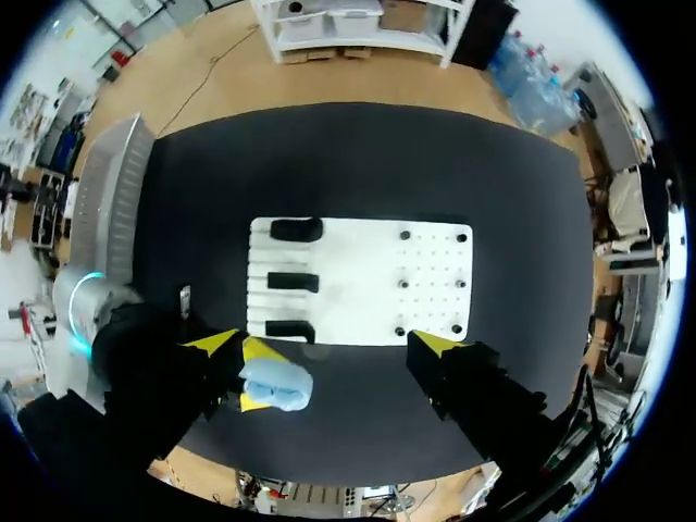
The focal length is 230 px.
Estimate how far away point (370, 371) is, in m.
0.277
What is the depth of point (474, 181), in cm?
28.0
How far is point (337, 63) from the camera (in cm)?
112.2
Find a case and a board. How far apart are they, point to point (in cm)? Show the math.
Case: at (274, 383), depth ≈ 13.4 cm
Board: at (359, 256), depth ≈ 28.1 cm
Difference in the image plane ≈ 11.0 cm
Depth difference = 28.1 - 13.4 = 14.7 cm
Distance = √(difference in the image plane² + depth difference²) = √(11.0² + 14.7²) = 18.4 cm
